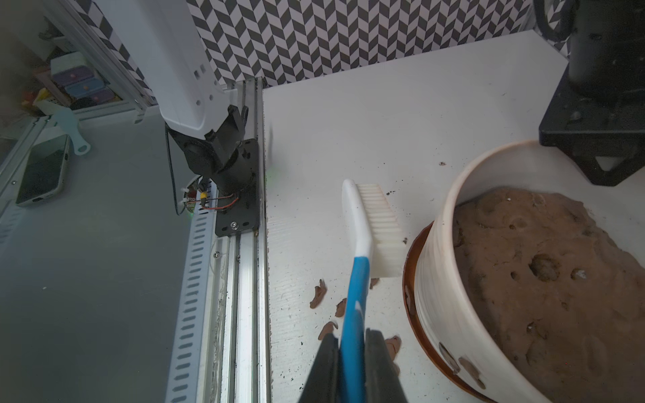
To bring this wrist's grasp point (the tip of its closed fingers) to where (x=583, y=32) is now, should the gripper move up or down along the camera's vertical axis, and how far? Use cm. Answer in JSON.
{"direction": "up", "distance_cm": 14.8}

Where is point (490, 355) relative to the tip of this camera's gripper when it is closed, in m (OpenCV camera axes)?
(0.080, 0.024, 0.028)

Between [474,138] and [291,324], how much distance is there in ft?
1.362

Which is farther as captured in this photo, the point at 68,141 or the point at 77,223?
the point at 68,141

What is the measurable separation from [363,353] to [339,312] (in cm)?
23.8

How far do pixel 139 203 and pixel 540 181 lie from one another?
1.895ft

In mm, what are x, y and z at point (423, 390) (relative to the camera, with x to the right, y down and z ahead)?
(102, 192, 253)

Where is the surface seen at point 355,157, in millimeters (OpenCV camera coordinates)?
(43, -85, 412)

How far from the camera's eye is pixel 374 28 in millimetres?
505

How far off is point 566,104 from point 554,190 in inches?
3.59

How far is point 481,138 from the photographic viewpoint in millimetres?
403

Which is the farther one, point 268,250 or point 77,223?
point 77,223

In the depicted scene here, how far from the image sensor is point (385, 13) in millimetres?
487

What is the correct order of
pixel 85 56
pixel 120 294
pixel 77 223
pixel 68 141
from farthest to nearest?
pixel 68 141, pixel 85 56, pixel 77 223, pixel 120 294

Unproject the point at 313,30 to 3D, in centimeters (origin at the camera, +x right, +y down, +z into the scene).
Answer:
(-4.1, -35.9, 48.9)

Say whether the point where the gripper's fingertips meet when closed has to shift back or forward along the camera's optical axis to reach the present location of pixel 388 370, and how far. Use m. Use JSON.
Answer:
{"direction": "back", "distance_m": 0.027}

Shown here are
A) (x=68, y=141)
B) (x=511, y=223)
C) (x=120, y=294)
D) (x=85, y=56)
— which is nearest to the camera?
(x=511, y=223)

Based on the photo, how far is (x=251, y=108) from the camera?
499 mm

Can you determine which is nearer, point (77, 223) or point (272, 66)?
point (77, 223)

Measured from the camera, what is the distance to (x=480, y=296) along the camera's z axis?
18.1 centimetres

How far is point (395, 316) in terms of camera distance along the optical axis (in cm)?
28.9

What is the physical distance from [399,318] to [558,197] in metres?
0.204

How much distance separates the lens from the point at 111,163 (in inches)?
18.06

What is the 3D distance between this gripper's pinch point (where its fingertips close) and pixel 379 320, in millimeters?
219

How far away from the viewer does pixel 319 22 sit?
0.480 meters

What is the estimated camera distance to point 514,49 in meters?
0.523

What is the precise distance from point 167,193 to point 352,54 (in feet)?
1.608
